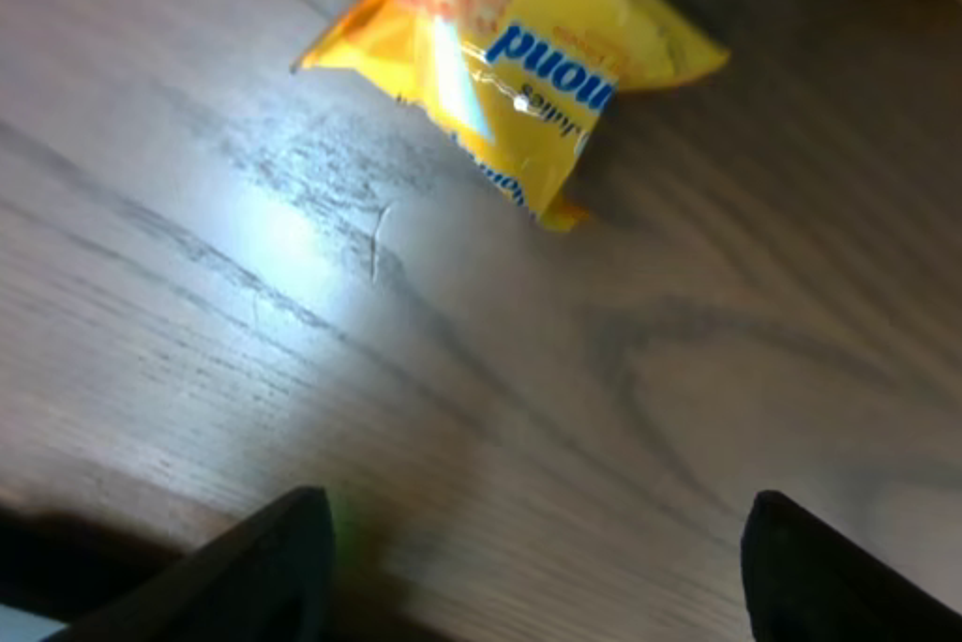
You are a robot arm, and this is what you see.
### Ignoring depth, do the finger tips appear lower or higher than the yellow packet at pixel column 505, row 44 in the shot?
The finger tips are lower in the shot.

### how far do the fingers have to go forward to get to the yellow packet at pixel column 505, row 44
58 millimetres or so.

